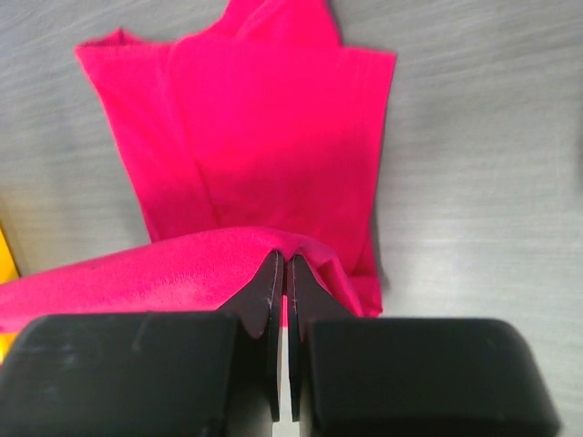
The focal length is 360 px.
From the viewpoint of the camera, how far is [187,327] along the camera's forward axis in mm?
34

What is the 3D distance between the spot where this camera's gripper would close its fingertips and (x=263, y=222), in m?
0.153

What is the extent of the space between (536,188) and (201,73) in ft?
0.813

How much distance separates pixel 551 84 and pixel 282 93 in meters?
0.163

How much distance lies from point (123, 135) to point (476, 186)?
0.299 metres

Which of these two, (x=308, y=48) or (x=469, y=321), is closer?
(x=469, y=321)

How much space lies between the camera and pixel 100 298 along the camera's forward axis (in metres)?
0.201

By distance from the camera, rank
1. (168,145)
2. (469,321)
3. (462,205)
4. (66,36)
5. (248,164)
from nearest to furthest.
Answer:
(469,321)
(462,205)
(248,164)
(168,145)
(66,36)

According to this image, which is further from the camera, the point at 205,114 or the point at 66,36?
the point at 66,36

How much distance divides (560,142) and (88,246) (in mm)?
461

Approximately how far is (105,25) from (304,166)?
8.95 inches

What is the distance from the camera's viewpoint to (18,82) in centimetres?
39.3

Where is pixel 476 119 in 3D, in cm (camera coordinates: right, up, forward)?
(11.1, 5.9, 21.3)

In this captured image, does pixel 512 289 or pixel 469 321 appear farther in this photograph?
pixel 512 289

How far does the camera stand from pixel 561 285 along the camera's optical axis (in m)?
0.219

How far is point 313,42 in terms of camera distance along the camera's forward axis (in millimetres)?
239

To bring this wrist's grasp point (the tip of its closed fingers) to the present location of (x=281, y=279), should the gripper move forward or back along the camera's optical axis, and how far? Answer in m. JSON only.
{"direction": "back", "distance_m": 0.040}

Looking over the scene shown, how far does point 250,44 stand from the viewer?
0.257 meters

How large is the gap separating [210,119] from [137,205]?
138mm

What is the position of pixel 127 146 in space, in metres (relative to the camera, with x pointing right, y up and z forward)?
(-0.156, 0.068, 0.334)

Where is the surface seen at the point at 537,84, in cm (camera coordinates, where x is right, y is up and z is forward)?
(13.6, 7.4, 19.6)

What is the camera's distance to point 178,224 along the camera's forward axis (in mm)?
343

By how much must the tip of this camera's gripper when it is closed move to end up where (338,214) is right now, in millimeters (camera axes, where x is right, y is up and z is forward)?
(37, 21, 118)

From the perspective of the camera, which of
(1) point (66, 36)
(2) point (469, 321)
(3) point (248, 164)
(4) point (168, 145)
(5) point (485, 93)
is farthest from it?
(1) point (66, 36)

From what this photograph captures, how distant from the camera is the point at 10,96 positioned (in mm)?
408

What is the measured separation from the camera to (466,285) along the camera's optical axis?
245 millimetres

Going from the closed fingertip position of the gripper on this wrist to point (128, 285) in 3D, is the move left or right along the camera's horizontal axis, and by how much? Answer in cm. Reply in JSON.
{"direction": "left", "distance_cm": 9.0}
